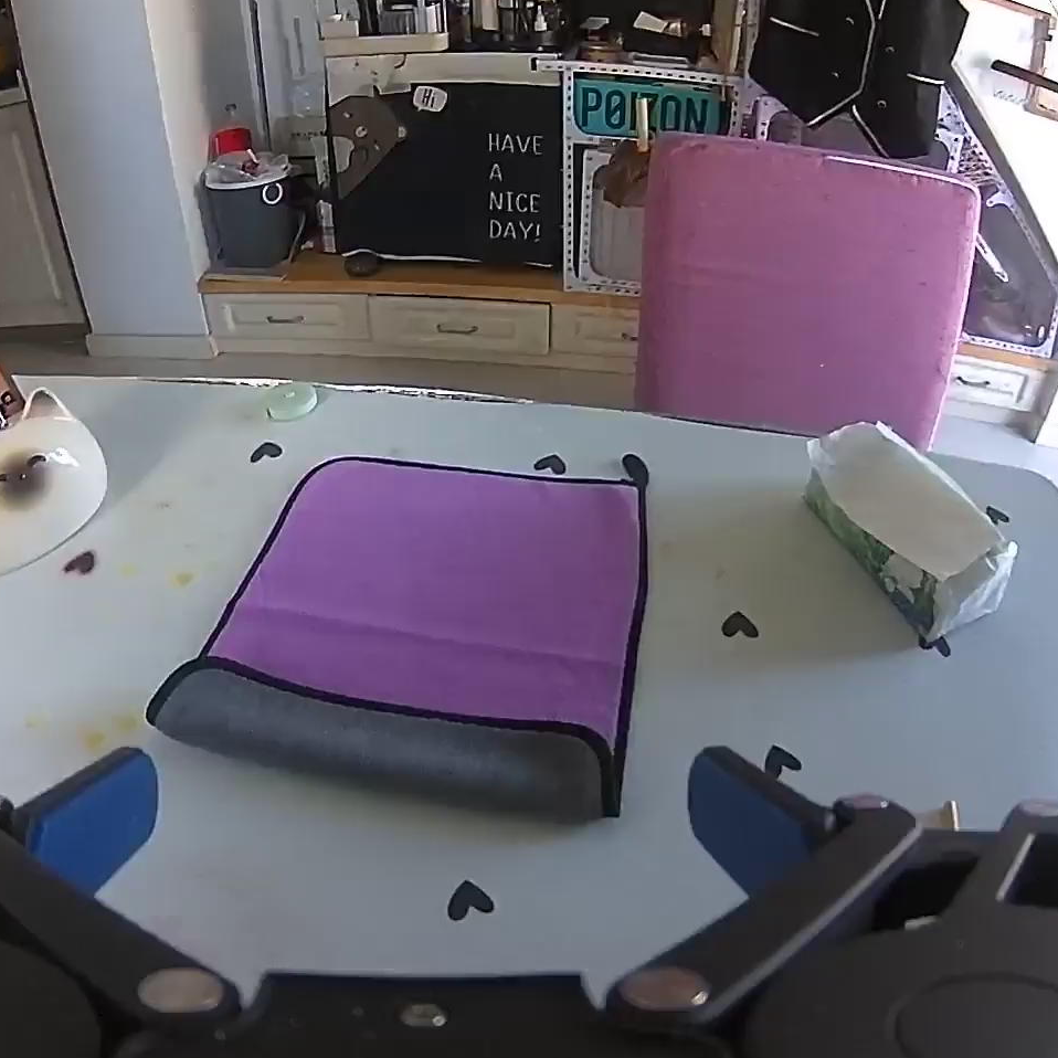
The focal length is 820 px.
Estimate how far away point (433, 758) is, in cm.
48.0
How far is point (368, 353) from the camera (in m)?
2.226
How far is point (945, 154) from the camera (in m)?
1.451
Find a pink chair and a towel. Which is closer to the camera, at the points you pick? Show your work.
Pink chair: at (797, 294), depth: about 158.5 cm
Towel: at (444, 590), depth: about 59.9 cm
Depths: 59.9 < 158.5
Closer: towel
